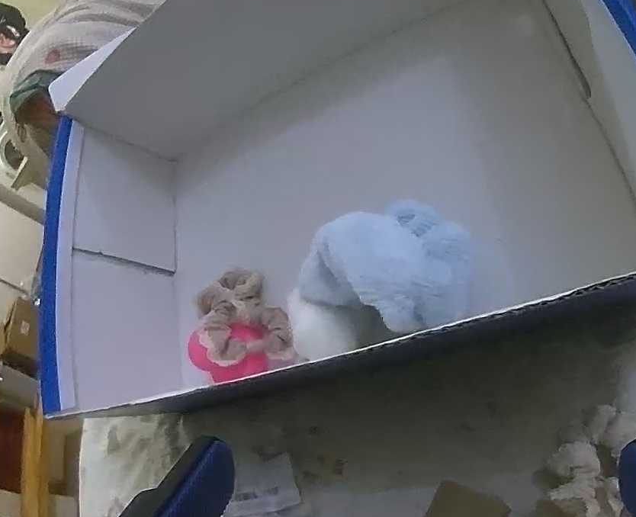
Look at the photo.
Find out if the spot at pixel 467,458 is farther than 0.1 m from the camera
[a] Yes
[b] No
[a]
